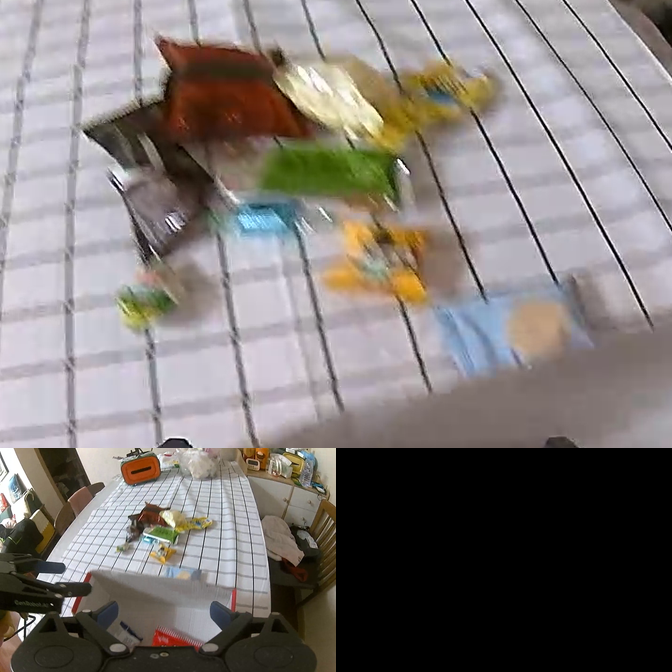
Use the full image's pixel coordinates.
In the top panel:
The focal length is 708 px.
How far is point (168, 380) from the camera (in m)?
0.362
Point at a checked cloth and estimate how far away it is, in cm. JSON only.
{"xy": [1, 314], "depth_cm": 37.7}
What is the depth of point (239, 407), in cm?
35.6
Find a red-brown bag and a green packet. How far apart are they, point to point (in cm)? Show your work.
Red-brown bag: at (230, 93), depth ≈ 42.5 cm
Green packet: at (329, 173), depth ≈ 42.4 cm
Difference across the image ≈ 8.1 cm
Depth difference = 42.5 - 42.4 = 0.1 cm
Total distance = √(difference across the image² + depth difference²) = √(8.1² + 0.1²) = 8.1 cm
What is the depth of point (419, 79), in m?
0.491
